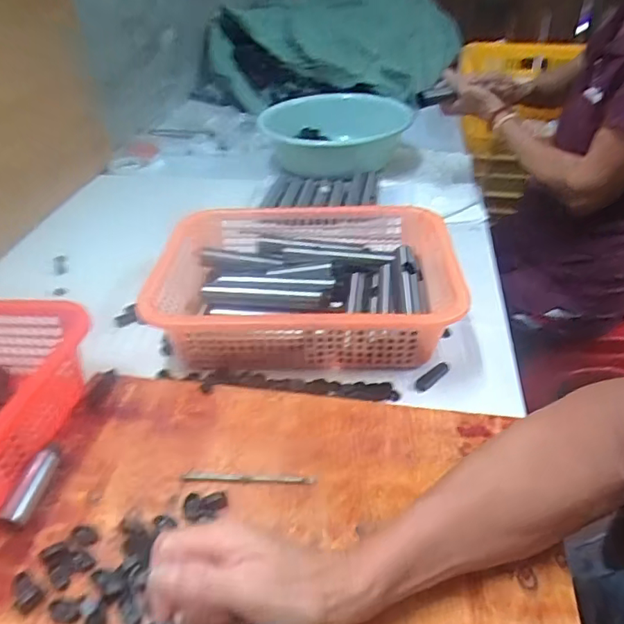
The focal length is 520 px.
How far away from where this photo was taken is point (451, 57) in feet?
5.54

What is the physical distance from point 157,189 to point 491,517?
0.85 metres

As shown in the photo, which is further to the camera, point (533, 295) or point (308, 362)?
point (533, 295)

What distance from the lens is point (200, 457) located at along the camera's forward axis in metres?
0.47

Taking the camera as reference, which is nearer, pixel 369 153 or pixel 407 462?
pixel 407 462

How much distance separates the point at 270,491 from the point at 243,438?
6.4 cm

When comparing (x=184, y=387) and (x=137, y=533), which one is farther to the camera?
(x=184, y=387)

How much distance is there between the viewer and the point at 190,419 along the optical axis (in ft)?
1.69

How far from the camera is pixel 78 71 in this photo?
3.101ft

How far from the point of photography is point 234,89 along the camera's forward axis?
1.40 meters

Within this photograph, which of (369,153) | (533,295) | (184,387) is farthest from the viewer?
(369,153)

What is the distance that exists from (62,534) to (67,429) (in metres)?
0.12

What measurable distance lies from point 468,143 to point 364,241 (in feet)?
1.97

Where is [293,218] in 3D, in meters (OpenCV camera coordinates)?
(-0.025, -0.125, 0.706)

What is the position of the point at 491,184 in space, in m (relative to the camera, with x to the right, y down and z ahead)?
(0.408, -0.290, 1.196)

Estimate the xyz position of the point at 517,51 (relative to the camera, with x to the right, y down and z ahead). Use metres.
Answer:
(0.646, -0.818, 1.649)

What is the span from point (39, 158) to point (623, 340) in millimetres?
1187

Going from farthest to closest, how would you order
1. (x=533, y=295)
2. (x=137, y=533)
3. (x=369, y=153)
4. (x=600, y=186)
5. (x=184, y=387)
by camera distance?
(x=369, y=153)
(x=533, y=295)
(x=600, y=186)
(x=184, y=387)
(x=137, y=533)

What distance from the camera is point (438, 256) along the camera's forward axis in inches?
25.36

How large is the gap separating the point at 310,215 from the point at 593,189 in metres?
0.44

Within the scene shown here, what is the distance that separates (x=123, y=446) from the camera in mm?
483

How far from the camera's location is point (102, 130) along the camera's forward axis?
1.08 m

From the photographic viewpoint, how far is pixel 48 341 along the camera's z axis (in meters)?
0.54
